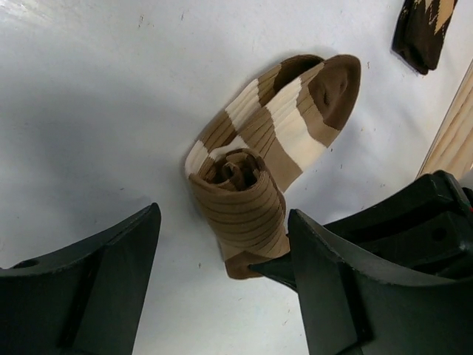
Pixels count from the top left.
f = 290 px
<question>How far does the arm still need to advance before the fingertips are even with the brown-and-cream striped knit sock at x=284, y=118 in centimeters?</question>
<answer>6.4</answer>
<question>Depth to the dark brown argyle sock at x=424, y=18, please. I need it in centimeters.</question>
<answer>24.1</answer>
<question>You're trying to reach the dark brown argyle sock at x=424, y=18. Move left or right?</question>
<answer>right</answer>
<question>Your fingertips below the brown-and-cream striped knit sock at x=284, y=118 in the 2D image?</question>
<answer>yes</answer>
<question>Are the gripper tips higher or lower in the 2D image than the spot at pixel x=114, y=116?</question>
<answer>lower</answer>
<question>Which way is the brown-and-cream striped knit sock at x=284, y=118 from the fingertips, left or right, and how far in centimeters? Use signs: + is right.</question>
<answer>3.6</answer>
